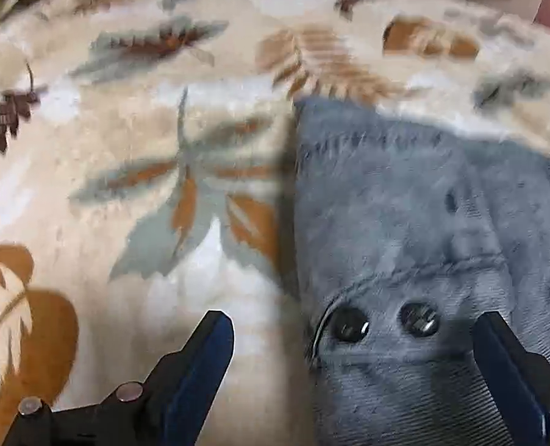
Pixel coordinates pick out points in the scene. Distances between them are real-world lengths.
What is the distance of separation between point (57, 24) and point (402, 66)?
1.309 ft

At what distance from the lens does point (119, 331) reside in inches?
6.56

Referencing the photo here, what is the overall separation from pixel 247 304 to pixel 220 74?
20.5 cm

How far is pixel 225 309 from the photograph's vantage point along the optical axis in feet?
0.586

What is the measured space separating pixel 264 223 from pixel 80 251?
0.354 ft

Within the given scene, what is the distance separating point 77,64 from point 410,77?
0.326 meters

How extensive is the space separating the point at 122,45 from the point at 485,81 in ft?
1.262

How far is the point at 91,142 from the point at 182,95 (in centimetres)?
7.9

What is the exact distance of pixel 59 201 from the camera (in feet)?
0.688

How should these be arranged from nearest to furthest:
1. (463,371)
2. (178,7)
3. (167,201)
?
(463,371) → (167,201) → (178,7)

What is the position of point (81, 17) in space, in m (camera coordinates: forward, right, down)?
(0.370, -0.255, -0.247)

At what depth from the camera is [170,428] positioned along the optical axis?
0.230 feet

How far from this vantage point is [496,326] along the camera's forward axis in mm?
92

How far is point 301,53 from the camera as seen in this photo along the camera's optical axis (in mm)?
332

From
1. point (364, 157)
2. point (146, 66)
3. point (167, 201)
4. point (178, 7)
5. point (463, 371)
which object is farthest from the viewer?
point (178, 7)

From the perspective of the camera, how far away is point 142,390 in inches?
3.03

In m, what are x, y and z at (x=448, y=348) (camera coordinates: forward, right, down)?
(0.118, 0.060, 0.046)

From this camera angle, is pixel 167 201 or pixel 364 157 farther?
pixel 167 201

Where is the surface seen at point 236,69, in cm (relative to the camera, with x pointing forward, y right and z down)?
(30.6, -3.7, -13.2)

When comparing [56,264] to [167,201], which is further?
[167,201]

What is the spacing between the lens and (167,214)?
8.30 inches

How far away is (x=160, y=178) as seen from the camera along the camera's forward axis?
8.92 inches

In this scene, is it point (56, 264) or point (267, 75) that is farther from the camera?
point (267, 75)
